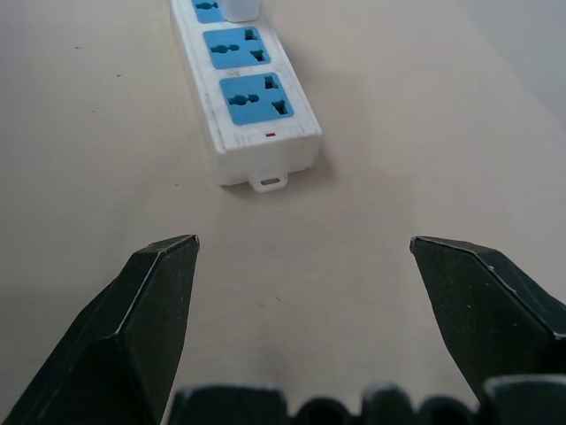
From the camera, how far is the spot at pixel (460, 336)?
7.8 cm.
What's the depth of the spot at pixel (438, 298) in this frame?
8.8 cm.
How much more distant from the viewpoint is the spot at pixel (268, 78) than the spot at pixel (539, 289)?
13.6 cm.
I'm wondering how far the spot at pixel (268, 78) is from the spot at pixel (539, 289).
17.3 cm.
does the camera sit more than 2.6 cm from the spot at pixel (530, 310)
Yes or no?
Yes.
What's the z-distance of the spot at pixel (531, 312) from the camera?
6.1 cm.
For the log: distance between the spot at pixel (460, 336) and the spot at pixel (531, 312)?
2.0 cm.
